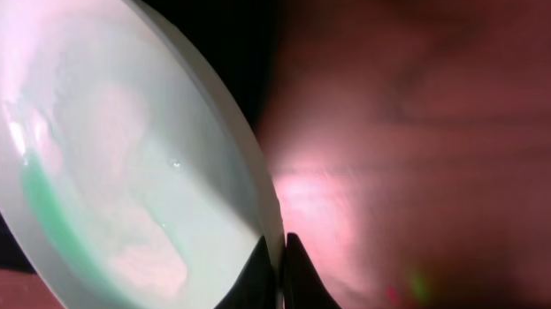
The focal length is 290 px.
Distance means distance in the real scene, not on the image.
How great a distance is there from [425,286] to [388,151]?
105 mm

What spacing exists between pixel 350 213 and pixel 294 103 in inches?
3.09

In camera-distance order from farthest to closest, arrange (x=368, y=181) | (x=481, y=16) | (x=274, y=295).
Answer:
1. (x=368, y=181)
2. (x=481, y=16)
3. (x=274, y=295)

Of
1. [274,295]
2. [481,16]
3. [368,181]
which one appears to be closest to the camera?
[274,295]

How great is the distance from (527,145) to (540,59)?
45mm

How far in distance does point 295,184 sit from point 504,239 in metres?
0.133

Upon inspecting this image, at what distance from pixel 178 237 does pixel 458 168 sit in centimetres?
15.4

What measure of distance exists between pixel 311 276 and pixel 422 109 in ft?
0.407

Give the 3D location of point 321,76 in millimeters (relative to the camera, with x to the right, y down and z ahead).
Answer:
(25, -42, 154)

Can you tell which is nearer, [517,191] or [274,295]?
[274,295]

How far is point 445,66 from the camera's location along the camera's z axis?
145 millimetres

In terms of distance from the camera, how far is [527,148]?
154mm

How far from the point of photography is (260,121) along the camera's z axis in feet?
0.550

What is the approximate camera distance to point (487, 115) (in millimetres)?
151

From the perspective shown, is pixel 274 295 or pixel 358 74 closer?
pixel 274 295

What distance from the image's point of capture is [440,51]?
0.469 ft

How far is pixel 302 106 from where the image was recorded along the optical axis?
0.530 feet

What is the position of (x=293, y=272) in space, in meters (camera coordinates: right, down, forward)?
(0.004, 0.028, 0.069)

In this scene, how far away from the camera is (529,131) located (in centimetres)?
15.1

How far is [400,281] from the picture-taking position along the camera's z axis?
0.645ft

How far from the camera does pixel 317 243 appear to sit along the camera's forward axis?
19.4cm

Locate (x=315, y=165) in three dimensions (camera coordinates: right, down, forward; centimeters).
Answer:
(2.4, 0.7, 17.3)

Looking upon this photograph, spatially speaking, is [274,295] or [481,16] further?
[481,16]
